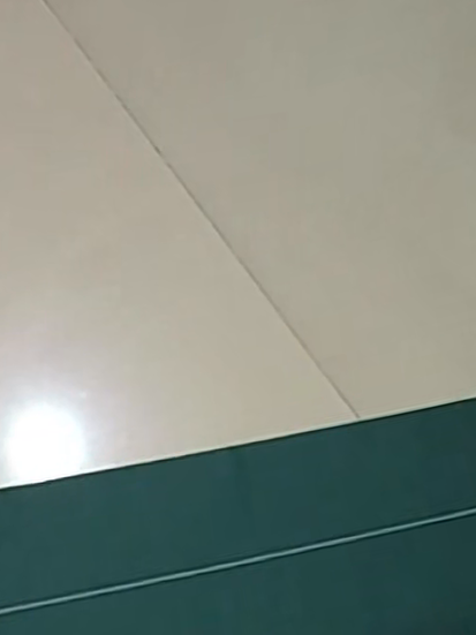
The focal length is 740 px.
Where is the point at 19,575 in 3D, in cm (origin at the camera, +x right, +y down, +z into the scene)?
(-11.7, 13.4, 41.1)

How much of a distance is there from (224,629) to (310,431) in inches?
4.46

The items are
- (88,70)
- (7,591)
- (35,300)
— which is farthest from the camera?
(88,70)

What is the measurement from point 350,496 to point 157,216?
0.21 metres

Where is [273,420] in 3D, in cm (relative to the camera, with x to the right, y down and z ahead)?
(2.0, 5.8, 45.2)

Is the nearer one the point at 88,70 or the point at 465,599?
the point at 465,599

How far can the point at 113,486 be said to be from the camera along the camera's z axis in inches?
16.93

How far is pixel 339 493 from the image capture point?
442mm

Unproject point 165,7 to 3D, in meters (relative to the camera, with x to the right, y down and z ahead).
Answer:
(-0.071, -0.303, 0.690)

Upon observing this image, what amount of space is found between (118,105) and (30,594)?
0.32 meters

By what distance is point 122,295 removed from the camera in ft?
1.56

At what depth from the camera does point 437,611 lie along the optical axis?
427 mm

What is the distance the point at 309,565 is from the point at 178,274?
18.4cm

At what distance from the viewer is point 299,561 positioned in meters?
0.43

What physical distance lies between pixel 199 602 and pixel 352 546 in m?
0.09

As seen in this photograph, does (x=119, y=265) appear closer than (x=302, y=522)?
No

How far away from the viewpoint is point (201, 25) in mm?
691

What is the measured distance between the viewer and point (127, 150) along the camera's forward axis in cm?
51.3

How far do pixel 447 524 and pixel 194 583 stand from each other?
14.3 centimetres

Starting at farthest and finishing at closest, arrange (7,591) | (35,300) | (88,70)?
1. (88,70)
2. (35,300)
3. (7,591)

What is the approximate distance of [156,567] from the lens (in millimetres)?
420

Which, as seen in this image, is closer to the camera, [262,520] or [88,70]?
[262,520]

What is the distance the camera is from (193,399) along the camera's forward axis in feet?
1.49
